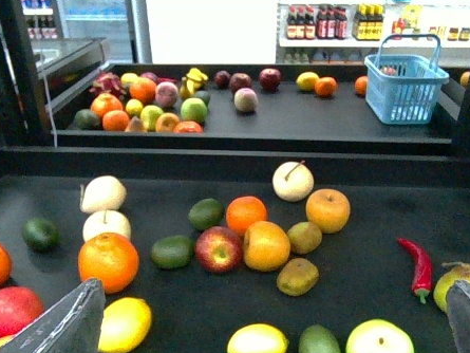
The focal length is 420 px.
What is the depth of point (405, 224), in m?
0.840
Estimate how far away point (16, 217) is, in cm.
87.0
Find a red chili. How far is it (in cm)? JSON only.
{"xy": [420, 268], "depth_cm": 69.1}
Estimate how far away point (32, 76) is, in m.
0.986
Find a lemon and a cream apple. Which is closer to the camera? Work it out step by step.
Lemon: pixel (257, 346), depth ≈ 53.8 cm
Cream apple: pixel (293, 181), depth ≈ 89.9 cm
Compare the depths: 53.8 < 89.9
Answer: lemon
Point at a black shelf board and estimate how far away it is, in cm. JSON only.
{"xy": [364, 268], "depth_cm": 72.8}
